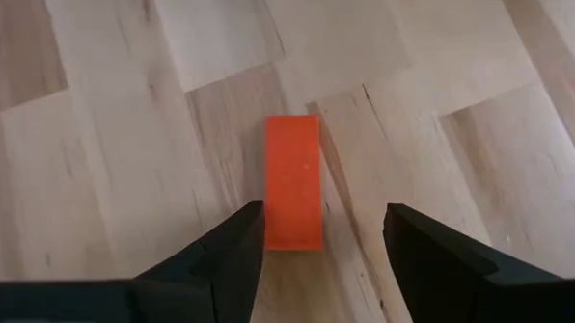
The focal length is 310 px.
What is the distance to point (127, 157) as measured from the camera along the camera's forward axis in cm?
12.1

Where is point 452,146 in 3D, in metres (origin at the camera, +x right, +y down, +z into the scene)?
(0.061, -0.006, 0.113)

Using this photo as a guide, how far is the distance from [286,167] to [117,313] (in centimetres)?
7.9

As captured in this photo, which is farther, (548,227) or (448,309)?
(548,227)

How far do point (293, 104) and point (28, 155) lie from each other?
0.10m

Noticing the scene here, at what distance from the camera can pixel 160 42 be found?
127 mm

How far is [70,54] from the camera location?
12.9 centimetres

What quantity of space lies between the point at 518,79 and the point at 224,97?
4.44 inches

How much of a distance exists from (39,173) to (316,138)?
107 millimetres

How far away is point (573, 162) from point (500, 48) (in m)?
0.05

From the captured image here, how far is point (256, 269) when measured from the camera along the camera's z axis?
0.09 meters

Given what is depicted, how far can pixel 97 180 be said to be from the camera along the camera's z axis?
0.12m

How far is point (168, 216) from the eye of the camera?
0.382ft

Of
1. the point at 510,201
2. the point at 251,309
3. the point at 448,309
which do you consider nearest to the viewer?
the point at 448,309

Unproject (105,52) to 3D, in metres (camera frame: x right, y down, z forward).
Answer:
(-0.074, -0.044, 0.128)

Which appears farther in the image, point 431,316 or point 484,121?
point 484,121

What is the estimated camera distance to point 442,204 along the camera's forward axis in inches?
4.34

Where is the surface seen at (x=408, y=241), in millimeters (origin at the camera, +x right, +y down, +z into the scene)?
(33, 22, 84)

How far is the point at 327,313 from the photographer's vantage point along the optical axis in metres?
0.11

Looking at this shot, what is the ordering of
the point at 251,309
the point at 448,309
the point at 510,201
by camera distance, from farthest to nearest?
the point at 510,201, the point at 251,309, the point at 448,309

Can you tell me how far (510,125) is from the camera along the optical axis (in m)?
0.11

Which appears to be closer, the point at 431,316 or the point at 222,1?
the point at 431,316

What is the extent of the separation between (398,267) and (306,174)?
0.04 m
